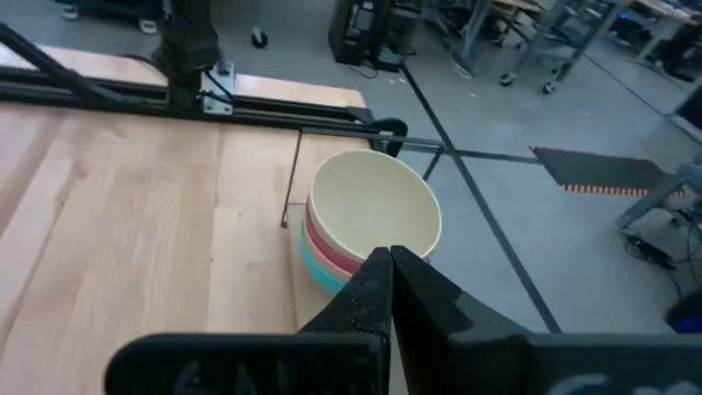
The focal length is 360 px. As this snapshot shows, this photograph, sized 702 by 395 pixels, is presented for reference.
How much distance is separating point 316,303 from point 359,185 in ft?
0.491

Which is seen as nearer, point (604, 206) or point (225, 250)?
point (225, 250)

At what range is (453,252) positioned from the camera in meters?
1.748

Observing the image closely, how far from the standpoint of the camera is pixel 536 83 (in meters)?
3.632

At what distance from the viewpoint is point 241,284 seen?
46.0cm

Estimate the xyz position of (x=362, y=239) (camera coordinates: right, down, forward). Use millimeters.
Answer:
(13, 48, 443)

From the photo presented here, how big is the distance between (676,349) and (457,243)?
6.046 feet

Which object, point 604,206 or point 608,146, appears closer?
point 604,206

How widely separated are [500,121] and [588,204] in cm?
91.5

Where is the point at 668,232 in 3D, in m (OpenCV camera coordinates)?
(2.078, 0.203, 2.311)

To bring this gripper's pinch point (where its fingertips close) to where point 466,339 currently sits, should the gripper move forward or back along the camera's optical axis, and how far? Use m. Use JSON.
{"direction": "back", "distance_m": 0.054}

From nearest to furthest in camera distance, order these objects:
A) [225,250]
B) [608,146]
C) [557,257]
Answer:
[225,250] → [557,257] → [608,146]

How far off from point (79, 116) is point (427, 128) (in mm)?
2179

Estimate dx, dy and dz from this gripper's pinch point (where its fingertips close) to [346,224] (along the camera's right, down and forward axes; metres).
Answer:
(-0.018, 0.010, 0.329)

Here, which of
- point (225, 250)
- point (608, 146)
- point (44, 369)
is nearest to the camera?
point (44, 369)

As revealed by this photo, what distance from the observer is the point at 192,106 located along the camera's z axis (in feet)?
2.083

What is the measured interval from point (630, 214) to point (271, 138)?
2546 millimetres

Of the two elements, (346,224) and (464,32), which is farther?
(464,32)

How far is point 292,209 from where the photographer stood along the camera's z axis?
510mm

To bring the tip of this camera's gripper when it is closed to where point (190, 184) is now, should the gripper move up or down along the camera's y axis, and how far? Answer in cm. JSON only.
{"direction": "up", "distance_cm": 4.4}

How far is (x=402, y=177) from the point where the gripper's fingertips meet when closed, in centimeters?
32.3

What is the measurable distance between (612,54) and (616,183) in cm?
375.9

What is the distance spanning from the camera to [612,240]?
2166 millimetres

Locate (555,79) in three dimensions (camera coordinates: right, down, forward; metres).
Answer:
(2.045, -1.224, 3.548)

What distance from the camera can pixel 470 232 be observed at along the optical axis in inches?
73.96

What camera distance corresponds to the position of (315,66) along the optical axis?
105.71 inches

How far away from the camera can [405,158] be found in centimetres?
217.8
